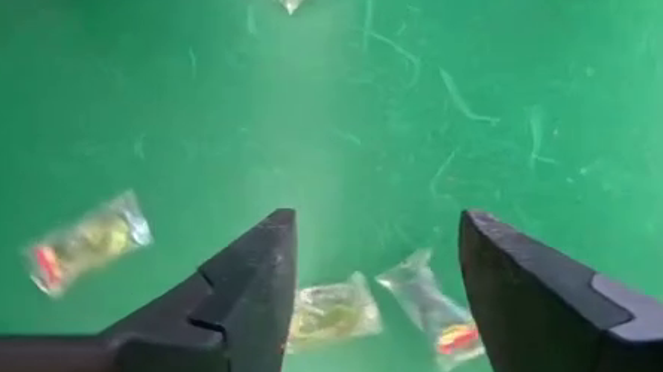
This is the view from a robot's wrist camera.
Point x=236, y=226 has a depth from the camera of 12.2 inches.
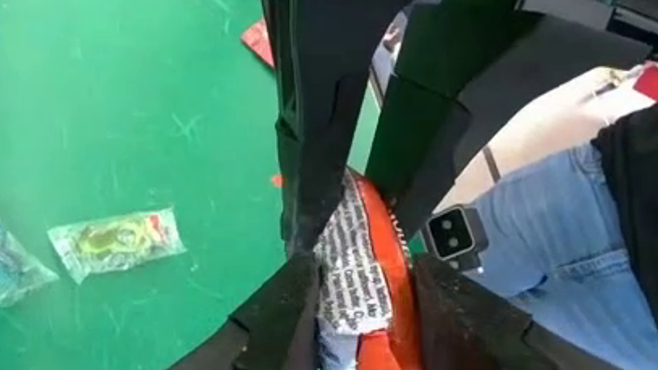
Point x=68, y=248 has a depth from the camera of 11.9 inches.
